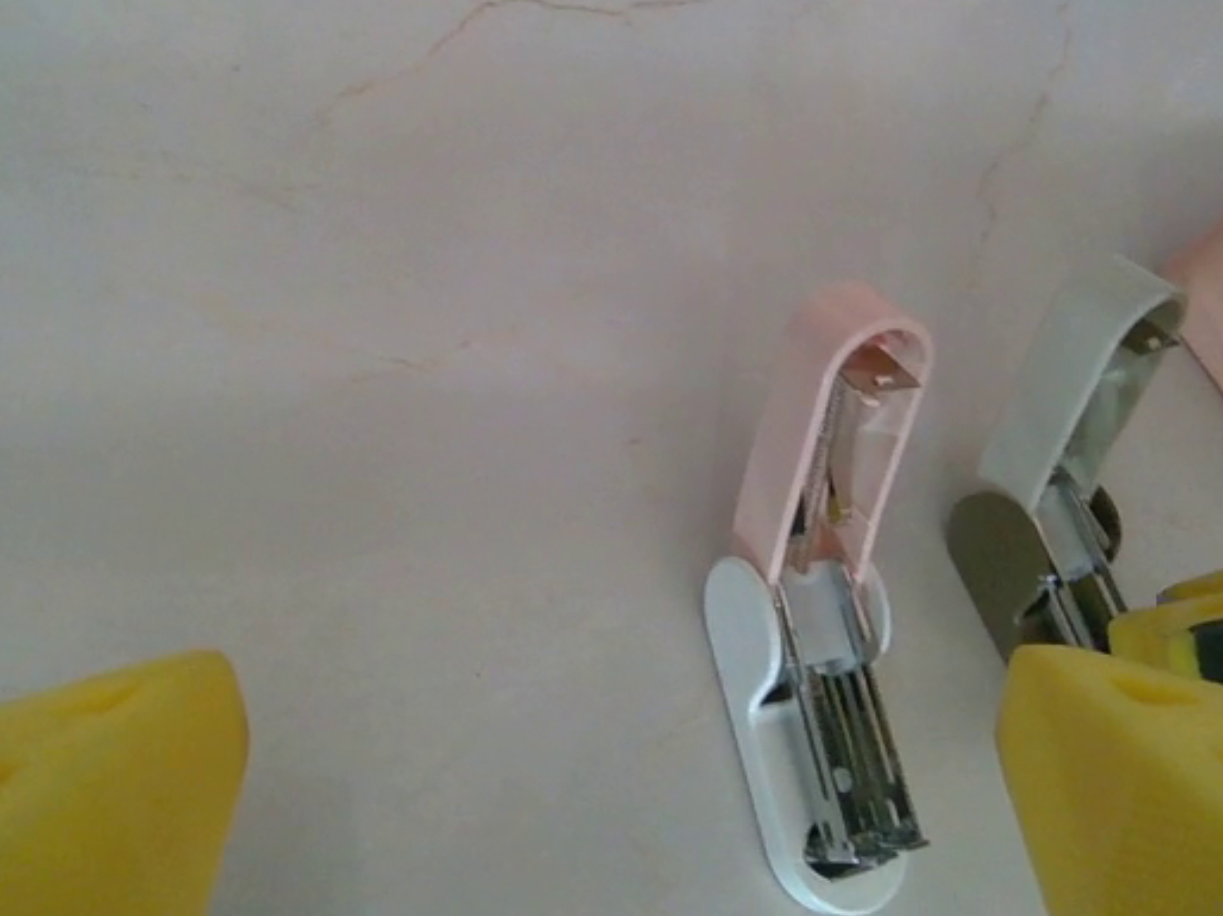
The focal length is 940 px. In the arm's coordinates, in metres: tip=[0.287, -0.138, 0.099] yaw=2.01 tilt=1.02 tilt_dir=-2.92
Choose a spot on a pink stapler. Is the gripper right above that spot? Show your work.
Pink stapler: pixel (798, 605)
Going straight down, the gripper lands at: (460, 783)
Error right in the picture ≈ 0.058 m
Error up in the picture ≈ 0.030 m
Picture right, in the arm's axes = (cos(yaw), sin(yaw)) = (cos(2.01), sin(2.01)) = (-0.425, 0.905)
Picture up, in the arm's axes = (-sin(yaw), cos(yaw)) = (-0.905, -0.425)
Move = error right × picture right + error up × picture up = 0.058 × (-0.425, 0.905) + 0.030 × (-0.905, -0.425) = (-0.052, 0.040) m
Target = tip + move = (0.287, -0.138) + (-0.052, 0.040) = (0.235, -0.098) m
Distance to move = √((-0.052)² + 0.040²) = 0.066 m
Lined up (within 0.02 m)? 0.066 ≥ 0.02, so no
